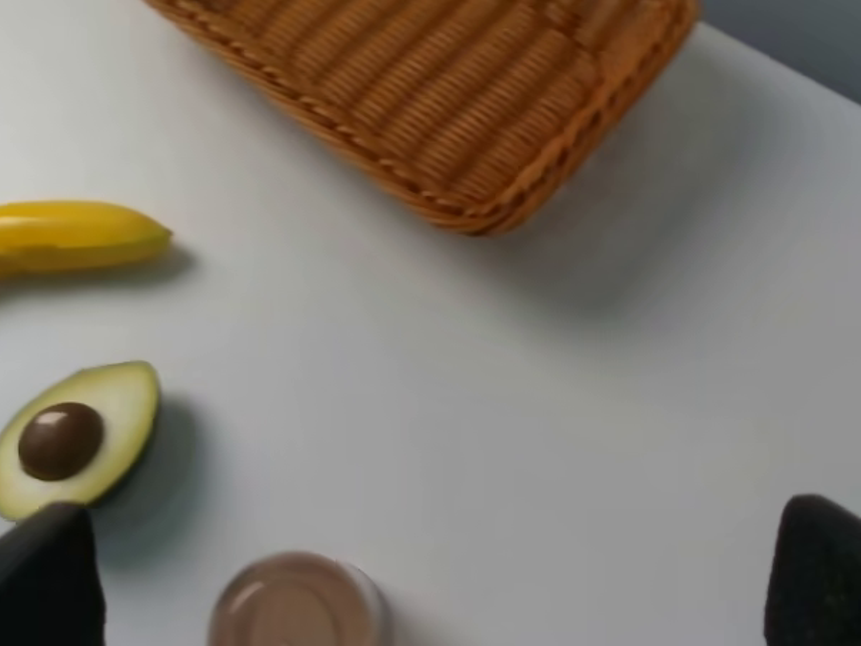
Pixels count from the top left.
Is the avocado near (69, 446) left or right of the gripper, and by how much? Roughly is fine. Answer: 15 centimeters left
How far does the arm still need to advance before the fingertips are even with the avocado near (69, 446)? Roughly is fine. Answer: 23 centimeters
